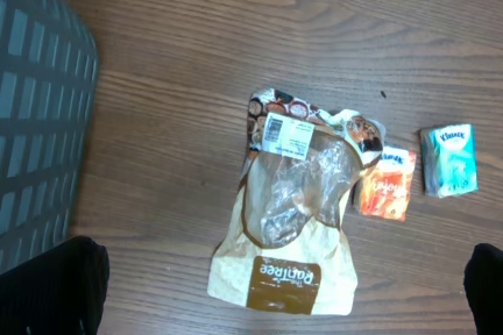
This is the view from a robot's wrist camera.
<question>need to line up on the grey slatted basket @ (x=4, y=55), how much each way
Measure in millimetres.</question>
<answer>left: 154 millimetres and up: 17 millimetres</answer>
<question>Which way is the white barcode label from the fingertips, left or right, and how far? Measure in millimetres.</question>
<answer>right: 4 millimetres</answer>
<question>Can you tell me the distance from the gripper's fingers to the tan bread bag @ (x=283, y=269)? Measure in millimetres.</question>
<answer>298 millimetres</answer>
